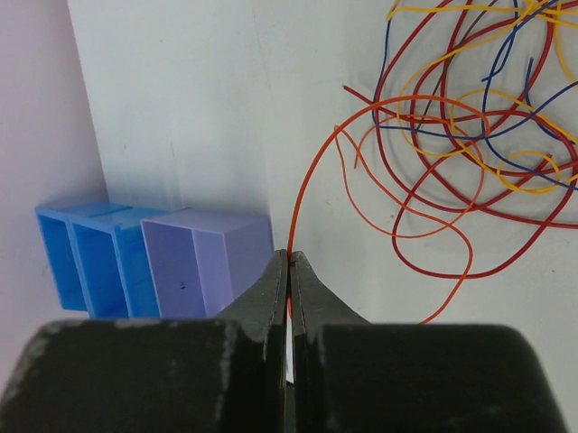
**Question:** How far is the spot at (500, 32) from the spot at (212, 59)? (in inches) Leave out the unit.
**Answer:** 11.8

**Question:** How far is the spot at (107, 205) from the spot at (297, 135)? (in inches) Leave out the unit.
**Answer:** 17.1

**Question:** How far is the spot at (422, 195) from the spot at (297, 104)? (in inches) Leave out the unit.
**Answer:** 6.0

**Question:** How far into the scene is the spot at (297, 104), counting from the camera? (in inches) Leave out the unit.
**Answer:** 14.0

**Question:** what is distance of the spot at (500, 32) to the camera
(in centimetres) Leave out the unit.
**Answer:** 23.7

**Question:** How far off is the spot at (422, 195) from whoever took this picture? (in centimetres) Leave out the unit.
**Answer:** 30.0

